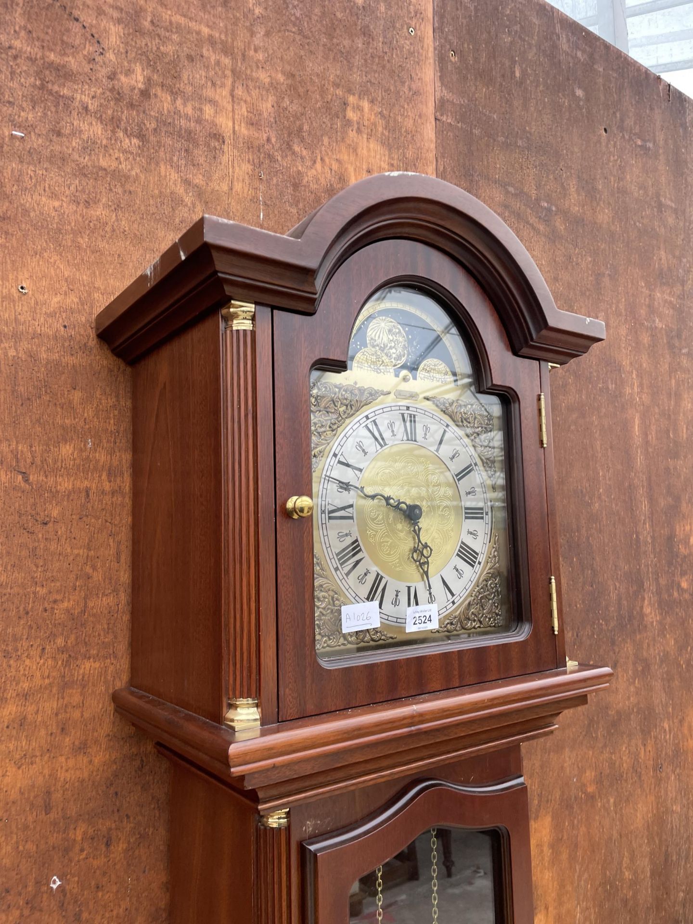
Calculate the distance from the wooden cornice moulding located at (322, 254) to the brass door hinge located at (554, 604).
(a) 485 millimeters (b) 2902 millimeters (c) 880 millimeters (d) 1598 millimeters
Answer: (a) 485 millimeters
Between the brass clock dial located at (407, 484) and the clock face chapter ring located at (399, 501), what's the distance? Roughly is fine.
Answer: 21 millimeters.
Depth difference? point (548, 335) vs. the wooden cornice moulding located at (322, 254).
(a) 97 millimeters (b) 22 millimeters (c) 204 millimeters (d) 46 millimeters
Answer: (c) 204 millimeters
Straight-line distance, point (557, 326) to point (548, 335)? Roughly is fine.
Answer: 15 millimeters.
Tell me the distance between point (50, 231) and point (63, 276).
(a) 26 millimeters (b) 53 millimeters
Answer: (b) 53 millimeters
Depth reading at the brass clock dial located at (407, 484)?
(a) 458 millimeters (b) 1630 millimeters (c) 699 millimeters (d) 1068 millimeters
Answer: (d) 1068 millimeters
What's the distance from my viewpoint to the brass door hinge located at (554, 604)?
(a) 1156 millimeters (b) 2326 millimeters
Answer: (a) 1156 millimeters
Tell me the distance from the viewpoint to the clock face chapter ring.
(a) 1059 millimeters (b) 1991 millimeters
Answer: (a) 1059 millimeters
